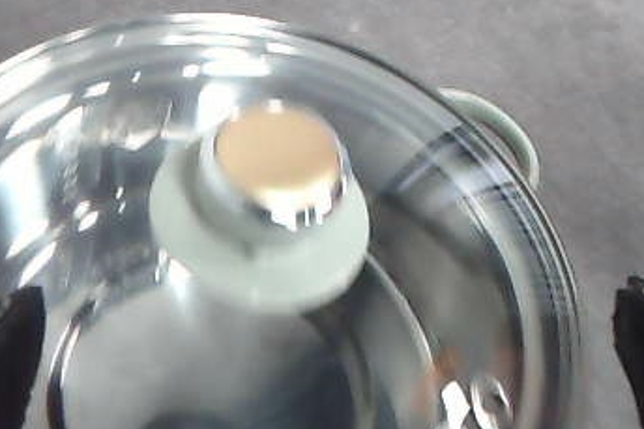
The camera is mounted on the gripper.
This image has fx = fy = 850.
Lateral shift needed to align the end effector with the knob at (266, 195)? It may not be in the frame, in which case answer "unknown".
=> 20 millimetres left
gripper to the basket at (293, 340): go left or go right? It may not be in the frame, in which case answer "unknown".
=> unknown
